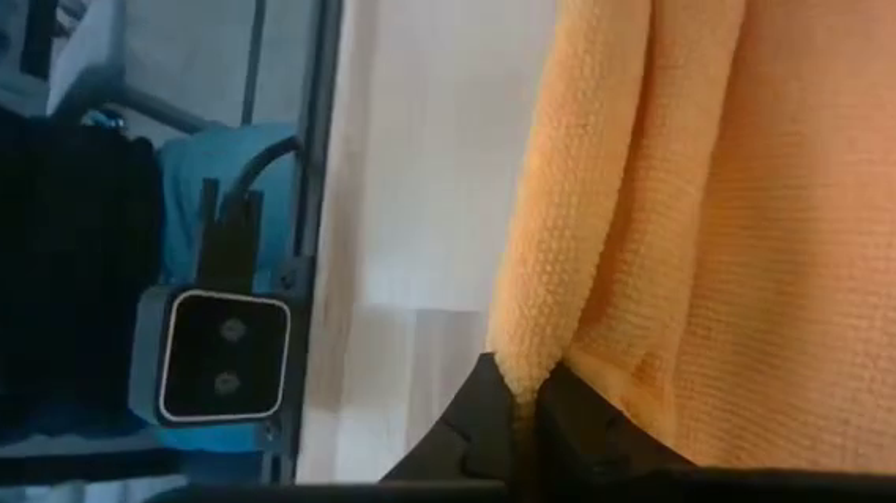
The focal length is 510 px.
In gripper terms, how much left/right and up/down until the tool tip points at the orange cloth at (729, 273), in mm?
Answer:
right: 51, up: 18
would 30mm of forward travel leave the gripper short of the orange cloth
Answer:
No
